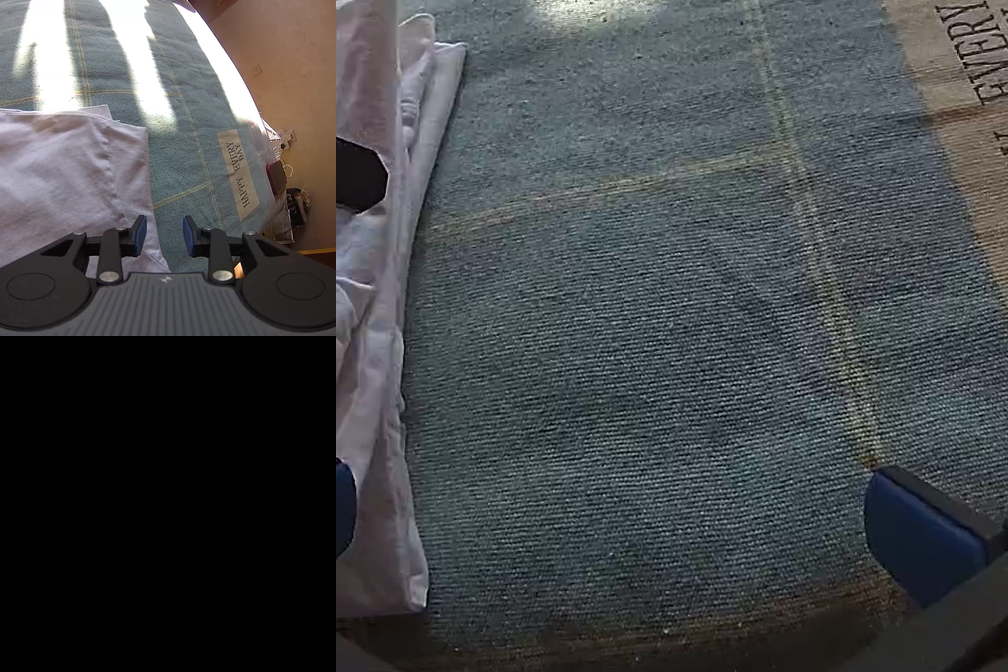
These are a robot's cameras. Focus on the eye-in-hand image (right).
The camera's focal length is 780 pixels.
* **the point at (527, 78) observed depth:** 0.298 meters
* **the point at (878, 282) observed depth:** 0.236 meters
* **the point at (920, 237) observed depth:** 0.241 meters
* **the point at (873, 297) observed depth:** 0.234 meters
